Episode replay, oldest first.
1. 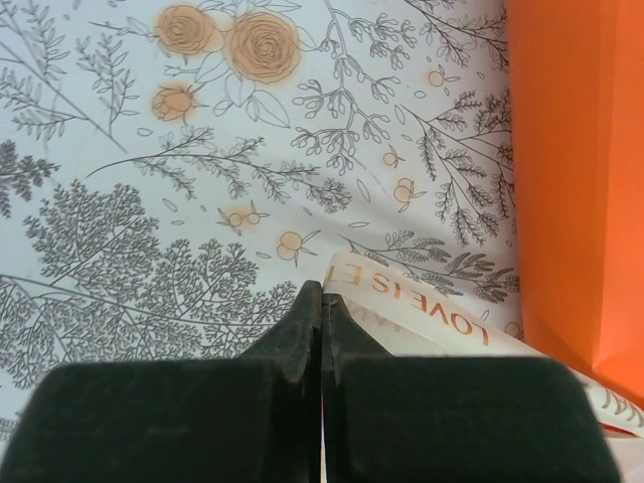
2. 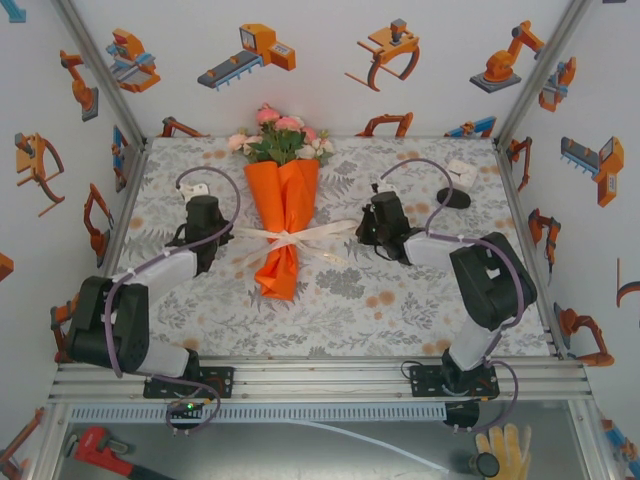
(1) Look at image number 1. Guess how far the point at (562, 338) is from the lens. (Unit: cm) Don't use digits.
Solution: eighteen centimetres
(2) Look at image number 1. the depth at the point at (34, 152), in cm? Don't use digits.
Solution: nineteen centimetres
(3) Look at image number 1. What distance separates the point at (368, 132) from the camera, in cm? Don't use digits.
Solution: twenty-two centimetres
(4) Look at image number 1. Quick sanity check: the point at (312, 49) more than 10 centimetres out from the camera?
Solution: yes
